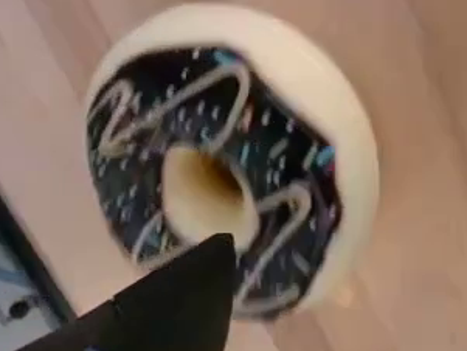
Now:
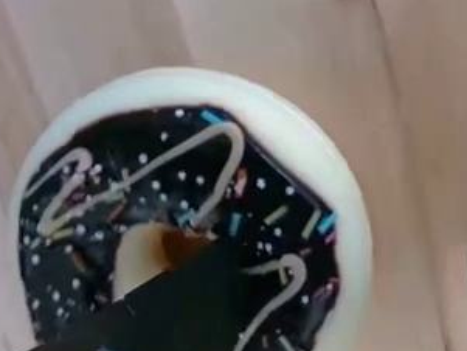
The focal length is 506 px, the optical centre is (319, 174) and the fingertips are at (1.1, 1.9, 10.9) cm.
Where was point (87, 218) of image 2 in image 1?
[134, 141]
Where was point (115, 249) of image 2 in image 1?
[160, 166]
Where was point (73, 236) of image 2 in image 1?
[125, 155]
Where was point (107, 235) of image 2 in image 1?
[151, 155]
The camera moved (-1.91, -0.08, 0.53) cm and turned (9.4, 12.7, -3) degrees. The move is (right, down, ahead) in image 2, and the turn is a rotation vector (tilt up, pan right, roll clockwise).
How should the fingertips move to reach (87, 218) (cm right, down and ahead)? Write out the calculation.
Same point in image 1: (134, 141)
Lens distortion: small
With the camera's turn undone = (134, 141) rotated by (-9.4, -12.7, 3) degrees = (-7, 212)
Shift in x = -7 - 87 = -94 px
Pixels from centre = -7 - 319 = -326 px
Depth = (focal length · move right - pixels from centre · move ahead) / shift = (506 · (-1.91) - (-326) · 0.53) / (-94) = (-966.46 - (-172.78)) / (-94) = -793.68 / (-94) = 8.4 cm
Right of the camera = (x - centre x) · depth / focal length = (87 - 319) · 8.4 / 506 = -3.9 cm
Down from the camera = (y - centre y) · depth / focal length = (218 - 174) · 8.4 / 506 = 0.7 cm
From the fingertips = (right, down, depth) - fingertips = (-3.9, 0.7, 8.4) - (1.1, 1.9, 10.9) = (-5.0, -1.2, -2.5) cm
Would closing now pinch that exact spot? no
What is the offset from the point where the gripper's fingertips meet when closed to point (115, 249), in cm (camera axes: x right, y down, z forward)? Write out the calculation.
Same point in image 1: (160, 166)
Lens distortion: small
With the camera's turn undone = (160, 166) rotated by (-9.4, -12.7, 3) degrees = (21, 241)
Shift in x = 21 - 115 = -94 px
Pixels from centre = 21 - 319 = -298 px
Depth = (focal length · move right - pixels from centre · move ahead) / shift = (506 · (-1.91) - (-298) · 0.53) / (-94) = (-966.46 - (-157.94)) / (-94) = -808.52 / (-94) = 8.6 cm
Right of the camera = (x - centre x) · depth / focal length = (115 - 319) · 8.6 / 506 = -3.5 cm
Down from the camera = (y - centre y) · depth / focal length = (249 - 174) · 8.6 / 506 = 1.3 cm
From the fingertips = (right, down, depth) - fingertips = (-3.5, 1.3, 8.6) - (1.1, 1.9, 10.9) = (-4.6, -0.6, -2.3) cm
Would closing now pinch that exact spot? maybe
